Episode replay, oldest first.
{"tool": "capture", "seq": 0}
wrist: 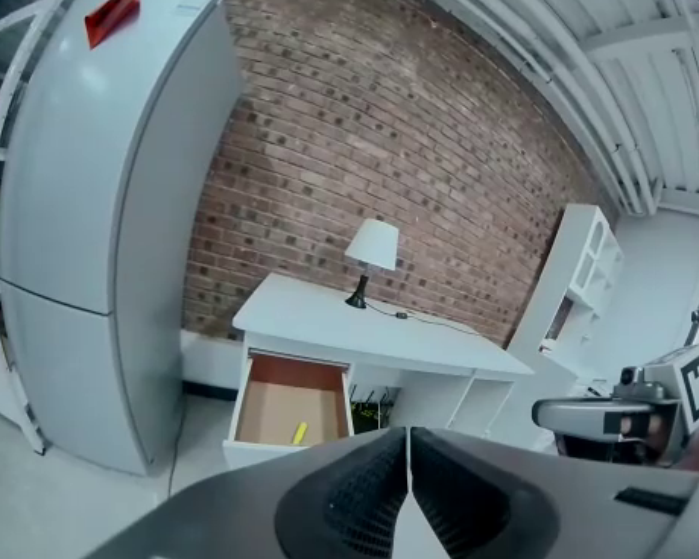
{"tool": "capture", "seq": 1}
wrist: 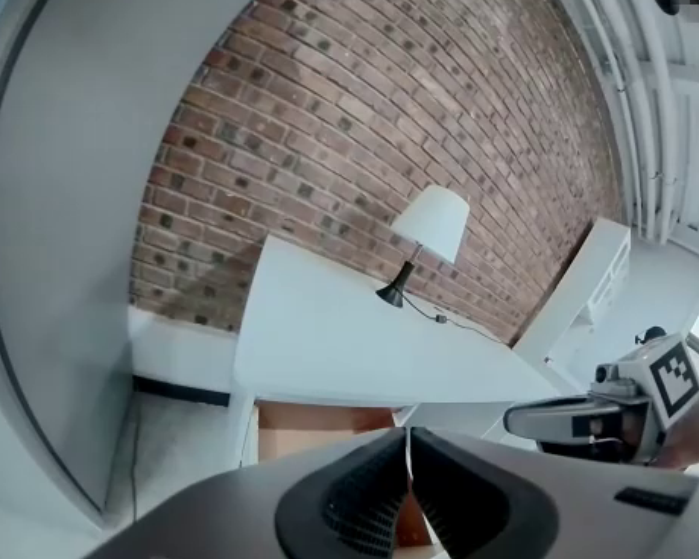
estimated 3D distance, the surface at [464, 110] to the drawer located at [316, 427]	1.124 metres
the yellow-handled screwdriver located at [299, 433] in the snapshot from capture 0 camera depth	0.563 metres
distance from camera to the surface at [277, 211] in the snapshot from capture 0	1.077 metres
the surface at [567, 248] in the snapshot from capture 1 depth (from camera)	1.210 metres
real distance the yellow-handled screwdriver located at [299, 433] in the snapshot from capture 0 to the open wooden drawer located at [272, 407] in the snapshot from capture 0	0.116 metres
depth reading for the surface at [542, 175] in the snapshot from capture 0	1.265 metres
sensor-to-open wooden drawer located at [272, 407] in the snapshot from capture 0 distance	0.626 metres
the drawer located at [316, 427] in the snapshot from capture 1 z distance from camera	0.429 metres
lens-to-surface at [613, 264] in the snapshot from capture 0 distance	1.245 metres
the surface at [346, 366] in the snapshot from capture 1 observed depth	0.316 metres
